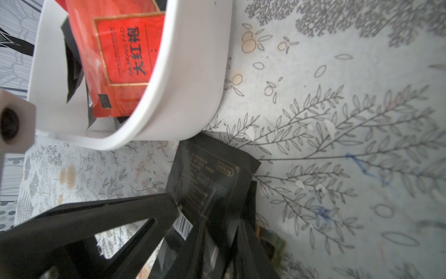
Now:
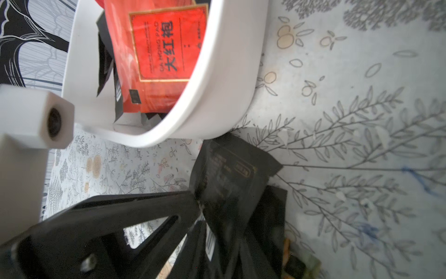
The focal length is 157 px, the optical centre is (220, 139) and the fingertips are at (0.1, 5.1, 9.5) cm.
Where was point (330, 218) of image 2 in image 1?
[292, 205]
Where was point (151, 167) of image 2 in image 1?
[129, 173]
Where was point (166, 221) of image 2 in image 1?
[144, 226]
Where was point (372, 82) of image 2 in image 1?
[320, 81]
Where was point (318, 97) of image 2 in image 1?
[278, 96]
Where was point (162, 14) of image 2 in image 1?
[127, 20]
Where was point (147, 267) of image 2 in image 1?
[119, 276]
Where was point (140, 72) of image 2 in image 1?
[108, 77]
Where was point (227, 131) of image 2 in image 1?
[199, 131]
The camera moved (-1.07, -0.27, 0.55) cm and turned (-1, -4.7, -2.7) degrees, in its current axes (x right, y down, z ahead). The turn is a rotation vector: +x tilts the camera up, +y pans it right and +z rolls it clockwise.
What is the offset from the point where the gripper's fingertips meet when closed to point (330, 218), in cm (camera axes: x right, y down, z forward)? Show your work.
Same point in image 1: (292, 205)
Lens distortion: small
Corrected for the turn = (292, 205) rotated by (1, 4.7, 2.7) degrees = (304, 208)
Disparity in x = 304 - 330 = -26 px
Pixels from centre = 304 - 220 = 84 px
Depth = (focal length * move right - pixels from centre * move ahead) / disparity = (157 * (-1.07) - 84 * 0.55) / (-26) = (-167.99 - 46.2) / (-26) = -214.19 / (-26) = 8.2 cm
Right of the camera ≈ 5.8 cm
Down from the camera ≈ 3.9 cm
From the fingertips = (right, down, depth) - fingertips = (5.8, 3.9, 8.2) - (0.1, 5.1, 9.5) = (5.7, -1.2, -1.3) cm
Between the fingers? no
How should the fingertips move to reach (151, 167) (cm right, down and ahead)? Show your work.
Same point in image 1: (129, 173)
Lens distortion: small
Corrected for the turn = (129, 173) rotated by (1, 4.7, 2.7) degrees = (144, 165)
Disparity in x = 144 - 151 = -7 px, too small to triangulate
Depth by eye ≈ 18.1 cm
Right of the camera = (x - centre x) * depth / focal length = (151 - 220) * 18.1 / 157 = -8.0 cm
Down from the camera = (y - centre y) * depth / focal length = (167 - 139) * 18.1 / 157 = 3.2 cm
From the fingertips = (right, down, depth) - fingertips = (-8.0, 3.2, 18.1) - (0.1, 5.1, 9.5) = (-8.1, -1.9, 8.6) cm
Between the fingers? no
